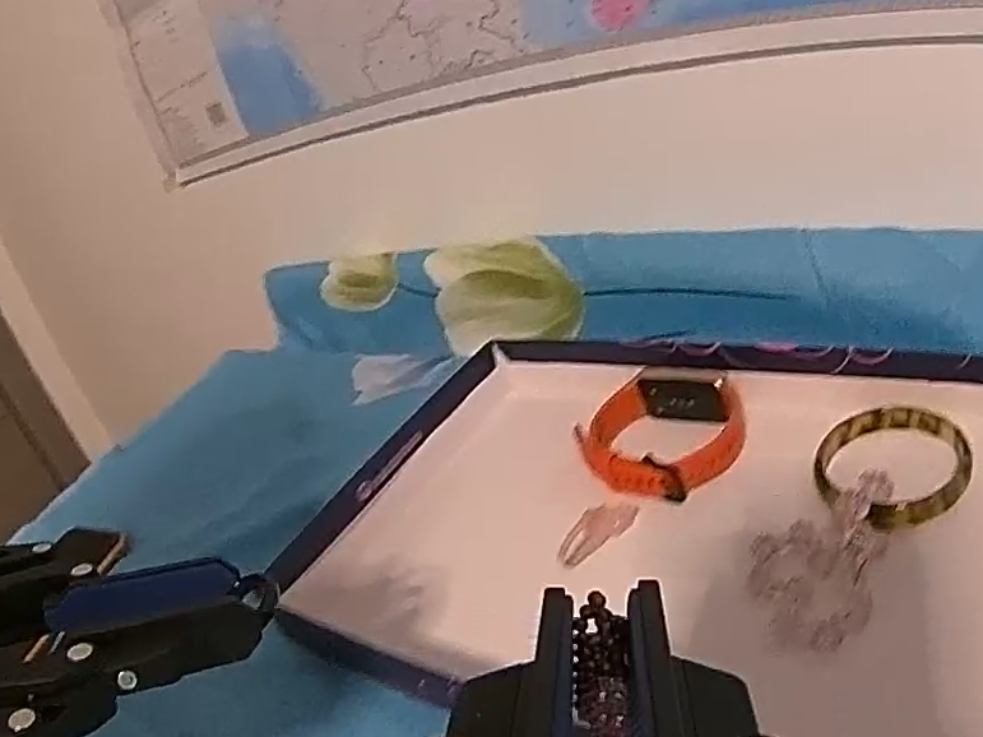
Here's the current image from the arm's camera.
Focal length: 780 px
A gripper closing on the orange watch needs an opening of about three inches.
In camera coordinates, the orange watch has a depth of thirteen inches.
